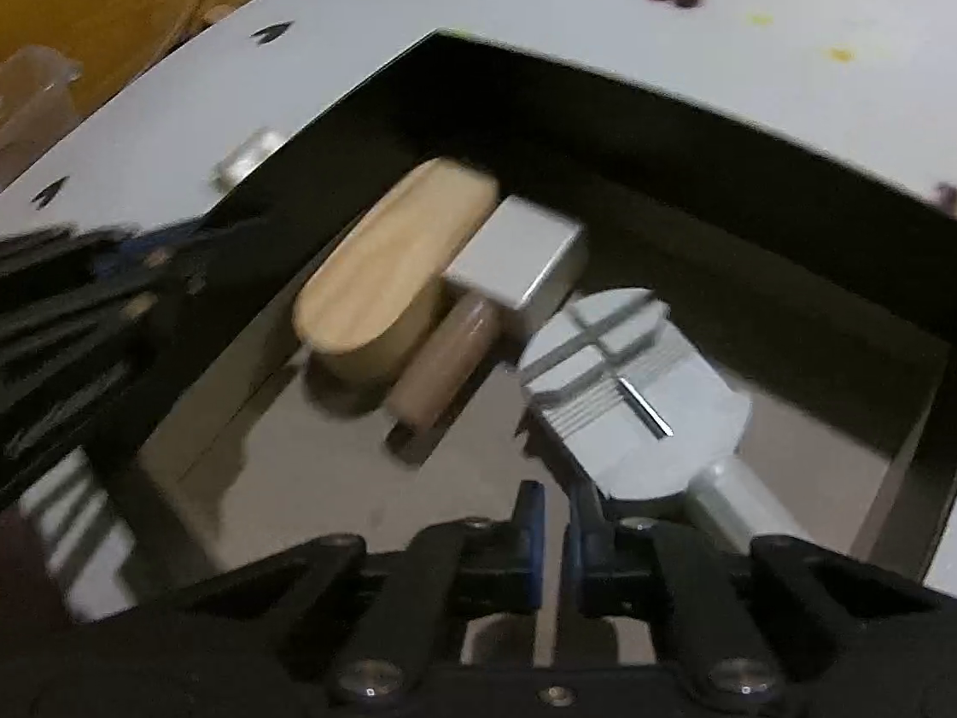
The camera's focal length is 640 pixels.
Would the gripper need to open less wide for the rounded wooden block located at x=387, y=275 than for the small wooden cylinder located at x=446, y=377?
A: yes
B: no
B
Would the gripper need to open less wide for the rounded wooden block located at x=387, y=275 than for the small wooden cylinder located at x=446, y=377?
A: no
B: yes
A
